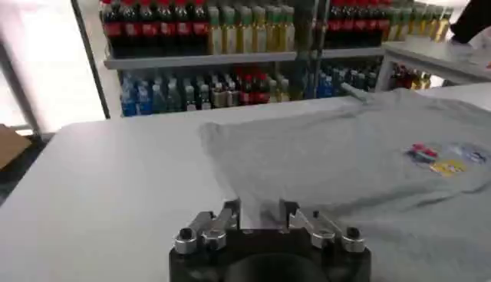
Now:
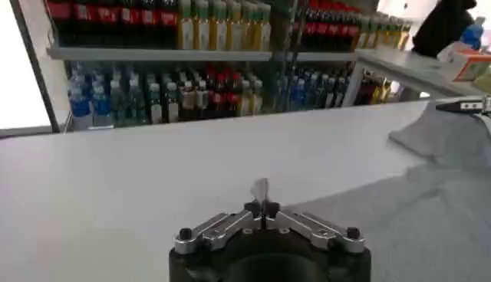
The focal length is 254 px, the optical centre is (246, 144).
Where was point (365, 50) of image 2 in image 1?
[393, 43]
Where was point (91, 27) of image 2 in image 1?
[137, 41]
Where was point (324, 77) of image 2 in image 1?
[353, 72]
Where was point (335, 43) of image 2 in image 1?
[363, 38]
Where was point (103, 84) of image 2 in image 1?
[147, 88]
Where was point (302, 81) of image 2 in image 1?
[330, 78]
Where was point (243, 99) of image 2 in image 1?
[270, 97]
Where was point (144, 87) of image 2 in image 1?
[181, 90]
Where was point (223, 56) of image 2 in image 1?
[250, 58]
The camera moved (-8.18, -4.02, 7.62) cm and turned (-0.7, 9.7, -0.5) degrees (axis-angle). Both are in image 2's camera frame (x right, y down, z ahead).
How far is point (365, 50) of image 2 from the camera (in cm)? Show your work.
Match in image 1: (393, 43)
Lens distortion: small
With the camera's turn undone = (393, 43) rotated by (0.7, -9.7, 0.5) degrees = (342, 48)
Parallax in x = 342 − 365 = -23 px
Pixels from centre = 342 − 246 = 96 px
Depth = (focal length × move right − pixels from centre × move ahead) / parallax = (254 × (-8.18) − 96 × 7.62) / (-23) = (-2077.72 − 731.52) / (-23) = -2809.24 / (-23) = 122.1 cm
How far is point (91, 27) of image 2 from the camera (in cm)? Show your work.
Match in image 1: (137, 41)
Lens distortion: small
With the camera's turn undone = (137, 41) rotated by (0.7, -9.7, 0.5) degrees = (82, 26)
Parallax in x = 82 − 91 = -9 px, too small to triangulate
Estimated depth ≈ 91.0 cm
